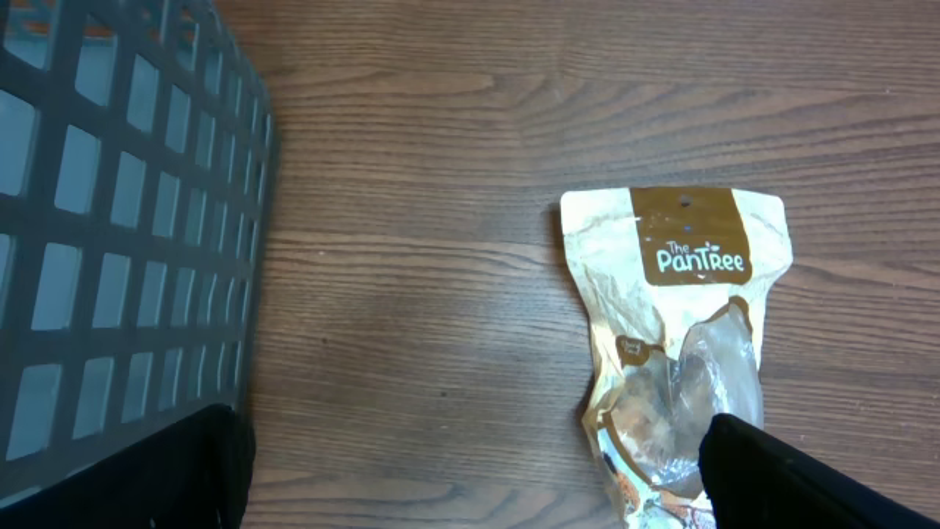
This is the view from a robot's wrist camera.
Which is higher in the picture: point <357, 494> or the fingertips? The fingertips are higher in the picture.
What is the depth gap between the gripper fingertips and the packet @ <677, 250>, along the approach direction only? 19.2 centimetres forward.
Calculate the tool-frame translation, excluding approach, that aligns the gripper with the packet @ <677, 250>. It's 12.5 centimetres to the right and 4.6 centimetres down.
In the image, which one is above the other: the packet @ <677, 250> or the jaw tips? In the image, the packet @ <677, 250> is above the jaw tips.
